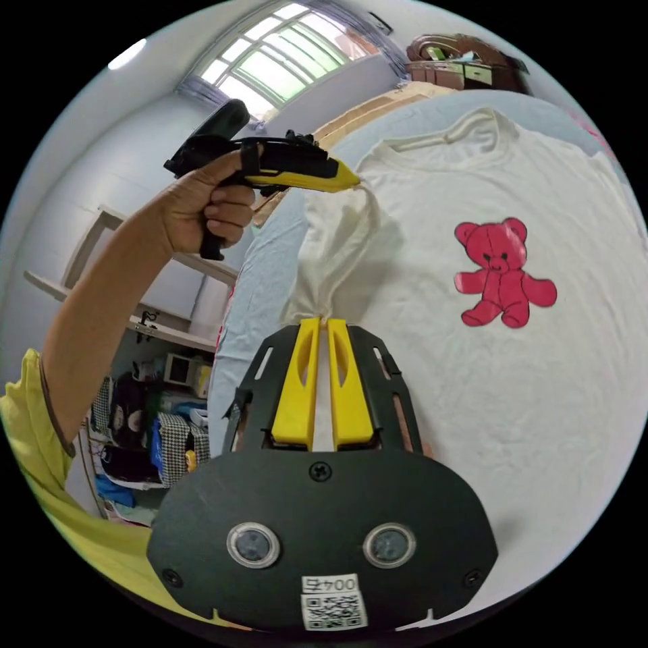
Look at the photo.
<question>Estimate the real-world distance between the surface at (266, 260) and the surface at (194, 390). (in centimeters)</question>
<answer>Roughly 174.8 cm.</answer>
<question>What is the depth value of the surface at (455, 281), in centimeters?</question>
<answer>16.7 cm, roughly.</answer>
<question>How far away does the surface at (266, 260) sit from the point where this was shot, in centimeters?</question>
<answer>That's 47.2 cm.</answer>
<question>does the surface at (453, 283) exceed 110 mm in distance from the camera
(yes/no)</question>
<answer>Yes</answer>
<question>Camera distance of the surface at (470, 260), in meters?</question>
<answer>It's 0.160 m away.</answer>
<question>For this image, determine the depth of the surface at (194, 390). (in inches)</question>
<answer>It's roughly 60.9 in from the lens.</answer>
